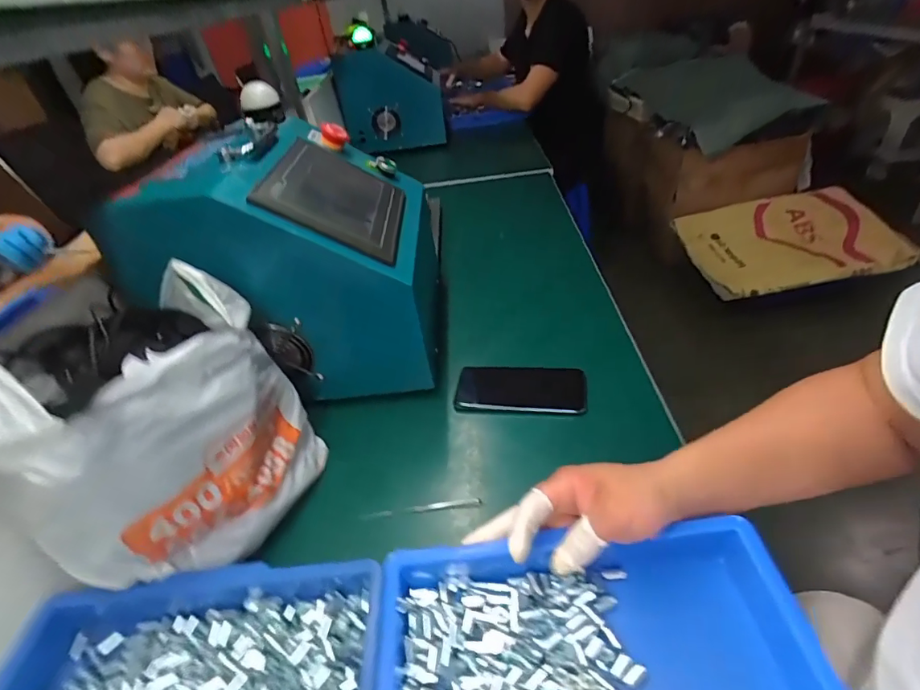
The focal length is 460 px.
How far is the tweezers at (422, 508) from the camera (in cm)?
46.2
